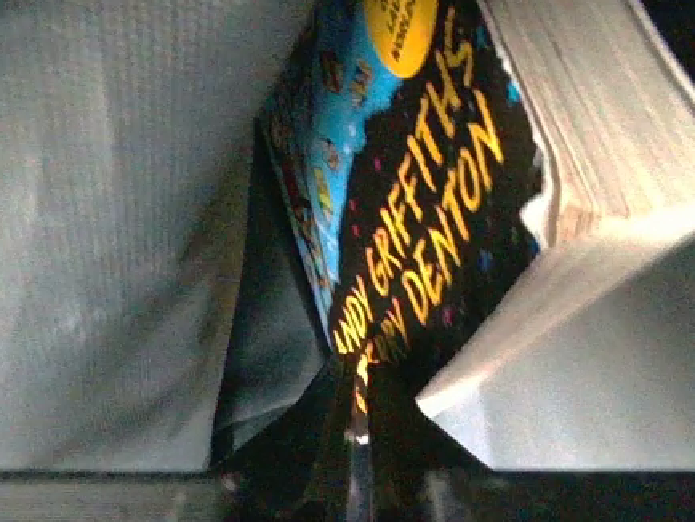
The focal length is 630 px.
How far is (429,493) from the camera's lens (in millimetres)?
33

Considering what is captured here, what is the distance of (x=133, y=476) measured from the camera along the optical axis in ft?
0.111

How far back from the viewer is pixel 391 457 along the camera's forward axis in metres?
0.086

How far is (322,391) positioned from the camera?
11.7 centimetres

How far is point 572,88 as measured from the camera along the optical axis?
97 millimetres

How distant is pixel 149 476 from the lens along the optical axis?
3.4 cm

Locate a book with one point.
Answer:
[417, 202]

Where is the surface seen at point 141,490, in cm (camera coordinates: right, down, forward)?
(-1.1, 1.2, 3.3)

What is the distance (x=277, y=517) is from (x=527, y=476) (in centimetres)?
1.8

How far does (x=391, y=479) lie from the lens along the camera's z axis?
0.076 meters

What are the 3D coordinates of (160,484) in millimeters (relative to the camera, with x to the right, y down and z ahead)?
(-10, 12, 33)

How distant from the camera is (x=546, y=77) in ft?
0.318
